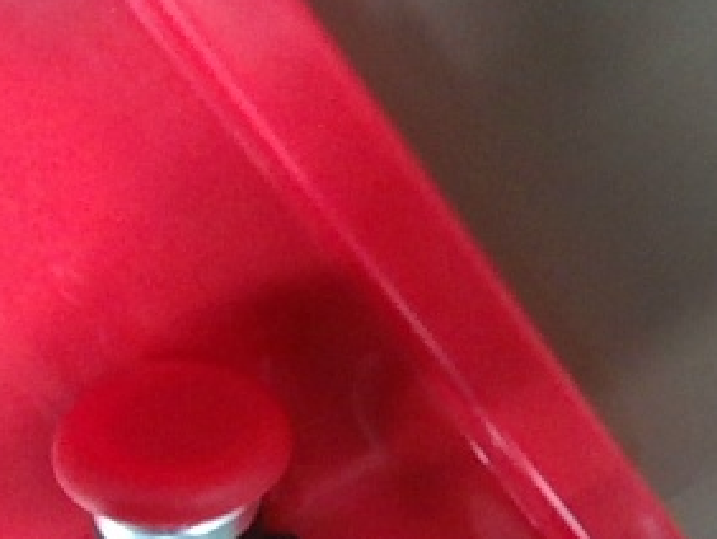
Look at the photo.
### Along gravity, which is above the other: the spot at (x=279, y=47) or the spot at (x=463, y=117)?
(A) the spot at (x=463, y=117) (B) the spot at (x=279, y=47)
B

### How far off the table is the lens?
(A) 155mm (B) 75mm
A

